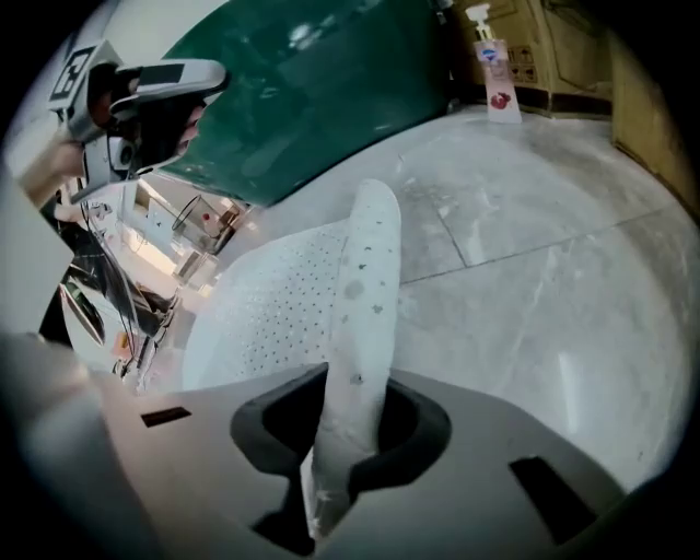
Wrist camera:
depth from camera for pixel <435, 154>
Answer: Roughly 21.8 centimeters from the viewpoint.
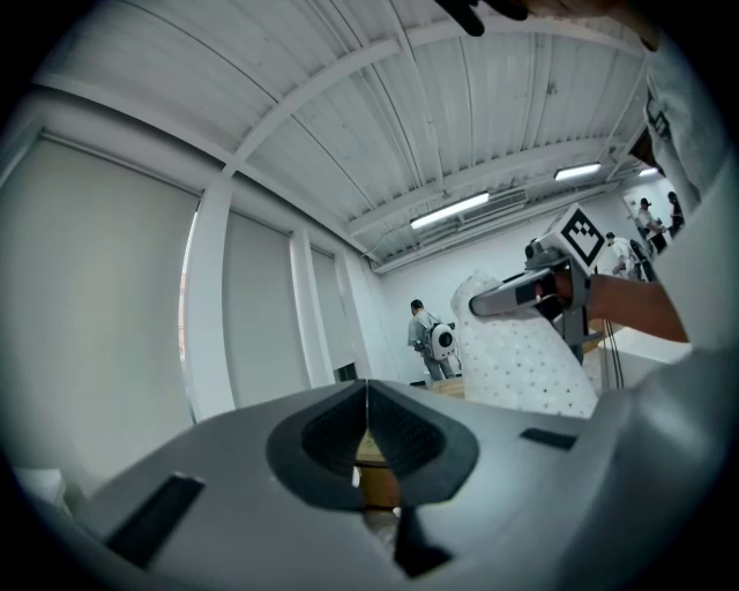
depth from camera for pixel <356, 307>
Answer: Roughly 217.8 centimeters from the viewpoint.
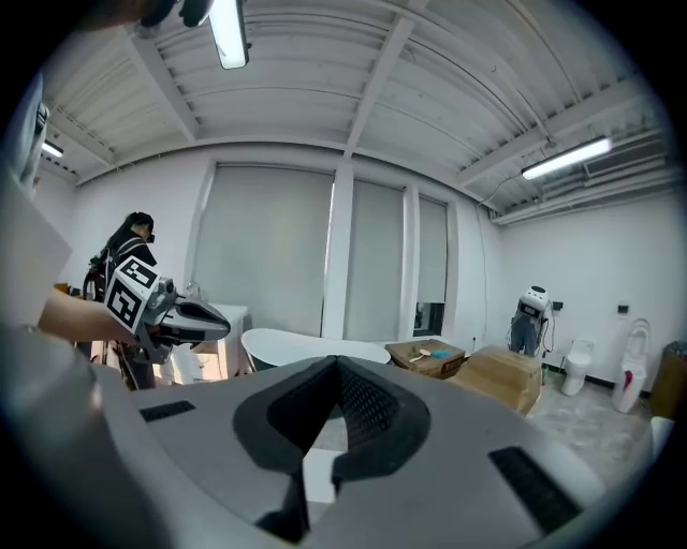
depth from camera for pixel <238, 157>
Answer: Roughly 140.5 centimeters from the viewpoint.
